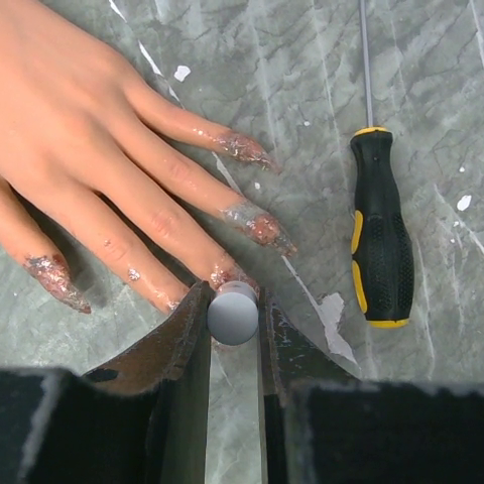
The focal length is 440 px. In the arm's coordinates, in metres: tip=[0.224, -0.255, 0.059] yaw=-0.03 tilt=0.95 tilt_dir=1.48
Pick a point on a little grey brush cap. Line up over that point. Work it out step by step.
Little grey brush cap: pixel (233, 316)
Spot straight below the gripper: (239, 295)
Offset right in the picture: about -0.002 m
Offset up in the picture: about -0.004 m
Picture right, in the arm's axes = (cos(yaw), sin(yaw)) = (cos(-0.03), sin(-0.03)) = (1.000, -0.030)
Picture up, in the arm's axes = (-sin(yaw), cos(yaw)) = (0.030, 1.000)
Move = offset right * picture right + offset up * picture up = -0.002 * (1.000, -0.030) + (-0.004) * (0.030, 1.000) = (-0.002, -0.004) m
New position = tip + move = (0.224, -0.255) + (-0.002, -0.004) = (0.222, -0.259) m
Distance to move = sqrt((-0.002)^2 + (-0.004)^2) = 0.004 m
Lined up to begin with (within 0.02 m)? 0.004 < 0.02, so yes
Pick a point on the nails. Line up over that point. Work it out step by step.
Nails: pixel (266, 228)
Spot straight below the gripper: (239, 295)
Offset right in the picture: about 0.012 m
Offset up in the picture: about 0.025 m
Picture right, in the arm's axes = (cos(yaw), sin(yaw)) = (cos(-0.03), sin(-0.03)) = (1.000, -0.030)
Picture up, in the arm's axes = (-sin(yaw), cos(yaw)) = (0.030, 1.000)
Move = offset right * picture right + offset up * picture up = 0.012 * (1.000, -0.030) + 0.025 * (0.030, 1.000) = (0.013, 0.025) m
New position = tip + move = (0.224, -0.255) + (0.013, 0.025) = (0.237, -0.230) m
Distance to move = sqrt(0.013^2 + 0.025^2) = 0.028 m
Lined up to begin with (within 0.02 m)? 0.028 >= 0.02, so no
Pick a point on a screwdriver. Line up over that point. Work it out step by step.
Screwdriver: pixel (380, 242)
Spot straight below the gripper: (239, 295)
Offset right in the picture: about 0.058 m
Offset up in the picture: about 0.021 m
Picture right, in the arm's axes = (cos(yaw), sin(yaw)) = (cos(-0.03), sin(-0.03)) = (1.000, -0.030)
Picture up, in the arm's axes = (-sin(yaw), cos(yaw)) = (0.030, 1.000)
Move = offset right * picture right + offset up * picture up = 0.058 * (1.000, -0.030) + 0.021 * (0.030, 1.000) = (0.059, 0.019) m
New position = tip + move = (0.224, -0.255) + (0.059, 0.019) = (0.283, -0.236) m
Distance to move = sqrt(0.059^2 + 0.019^2) = 0.062 m
Lined up to begin with (within 0.02 m)? 0.062 >= 0.02, so no
